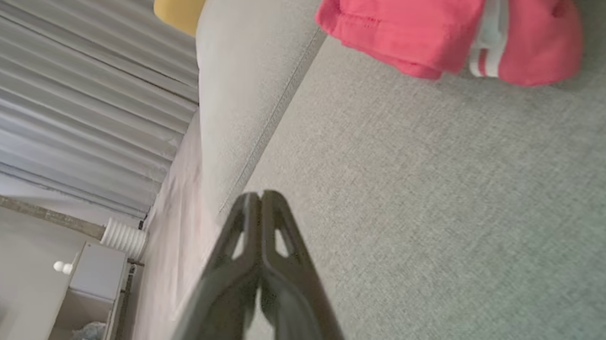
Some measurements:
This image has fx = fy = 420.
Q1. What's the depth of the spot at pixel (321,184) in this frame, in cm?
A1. 27.7 centimeters.

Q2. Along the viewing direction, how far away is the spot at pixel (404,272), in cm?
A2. 18.8 centimeters.

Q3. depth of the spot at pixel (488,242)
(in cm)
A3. 16.1 centimeters.

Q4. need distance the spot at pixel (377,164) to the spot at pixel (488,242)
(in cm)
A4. 8.2 centimeters.

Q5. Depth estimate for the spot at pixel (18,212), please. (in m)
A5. 3.116 meters.

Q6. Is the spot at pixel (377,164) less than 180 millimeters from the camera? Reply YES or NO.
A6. NO.

